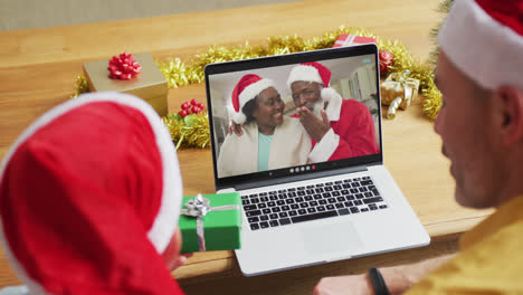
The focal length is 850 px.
[INFO] width of the green gift box near (x=211, y=222): 0.12m
[INFO] width of the laptop: 0.33m
[INFO] larger by longest dimension, the gold gift box near (x=134, y=85) vs the laptop keyboard: The laptop keyboard
[INFO] spatial distance the laptop keyboard near (x=312, y=202) to the gold gift box near (x=134, y=85): 0.48m
[INFO] farther object (the green gift box near (x=211, y=222) | the gold tinsel garland): The gold tinsel garland
